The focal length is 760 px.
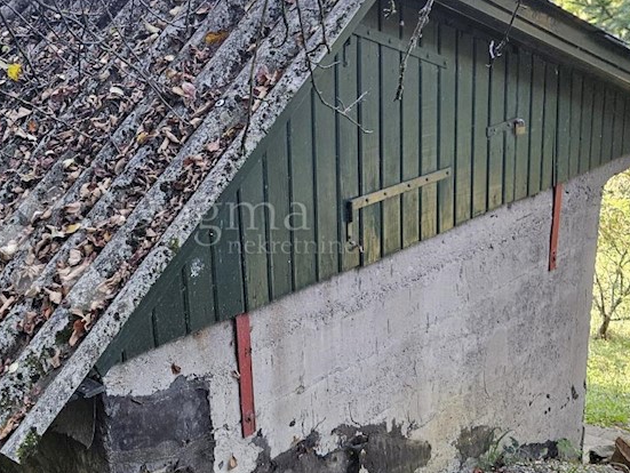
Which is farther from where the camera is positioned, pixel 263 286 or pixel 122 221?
pixel 263 286

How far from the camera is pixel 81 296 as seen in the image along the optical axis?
3.30 metres

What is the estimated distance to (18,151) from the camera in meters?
4.32

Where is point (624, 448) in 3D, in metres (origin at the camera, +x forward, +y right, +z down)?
(9.39, 3.41, 2.40)

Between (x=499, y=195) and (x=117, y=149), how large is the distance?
151 inches

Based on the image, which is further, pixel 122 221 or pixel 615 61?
pixel 615 61

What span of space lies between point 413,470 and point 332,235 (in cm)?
248

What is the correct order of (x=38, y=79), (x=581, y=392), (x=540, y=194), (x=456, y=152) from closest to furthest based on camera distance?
(x=38, y=79)
(x=456, y=152)
(x=540, y=194)
(x=581, y=392)

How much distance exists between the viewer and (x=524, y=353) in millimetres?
7859

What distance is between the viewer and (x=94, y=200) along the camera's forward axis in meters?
3.80

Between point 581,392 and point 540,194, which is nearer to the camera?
point 540,194

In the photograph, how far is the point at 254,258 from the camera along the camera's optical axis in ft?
14.8

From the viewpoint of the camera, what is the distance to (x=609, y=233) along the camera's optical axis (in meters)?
19.8

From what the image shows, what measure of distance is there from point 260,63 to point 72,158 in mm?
1149

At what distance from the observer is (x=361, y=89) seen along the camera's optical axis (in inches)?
198

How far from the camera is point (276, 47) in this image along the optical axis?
412 cm

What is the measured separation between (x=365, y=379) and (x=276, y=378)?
1.02m

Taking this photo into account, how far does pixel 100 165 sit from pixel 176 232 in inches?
32.9

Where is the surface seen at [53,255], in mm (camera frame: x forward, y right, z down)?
(3579, -1277, 92)

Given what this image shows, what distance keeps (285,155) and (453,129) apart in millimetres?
1972

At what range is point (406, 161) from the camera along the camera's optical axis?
5.65 meters

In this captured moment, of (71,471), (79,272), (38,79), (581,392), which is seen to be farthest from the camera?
(581,392)

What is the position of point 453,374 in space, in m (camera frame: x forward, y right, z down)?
(6.84, 1.14, 1.18)
